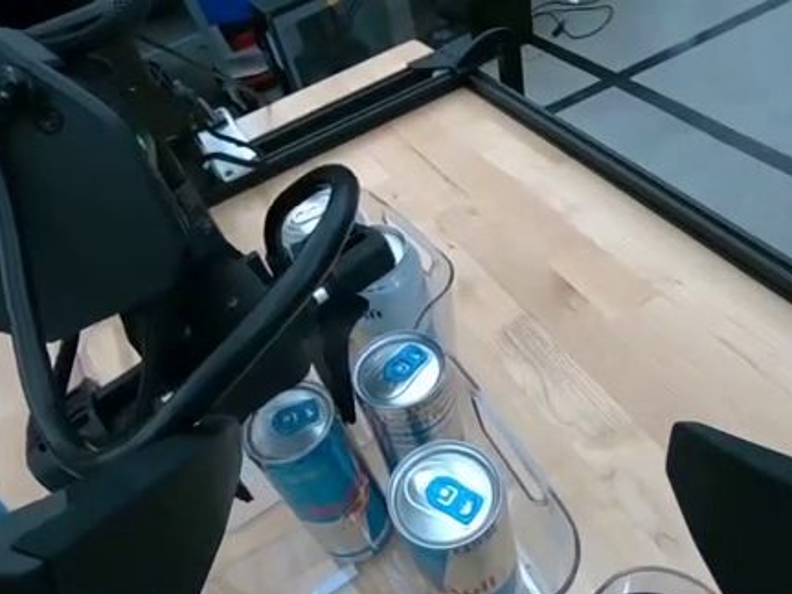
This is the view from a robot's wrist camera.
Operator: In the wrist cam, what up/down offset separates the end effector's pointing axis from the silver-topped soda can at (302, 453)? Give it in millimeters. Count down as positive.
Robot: 103
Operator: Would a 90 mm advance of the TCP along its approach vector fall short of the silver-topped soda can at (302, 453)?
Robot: yes
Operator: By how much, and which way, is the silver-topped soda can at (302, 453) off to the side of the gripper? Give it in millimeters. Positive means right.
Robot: -61
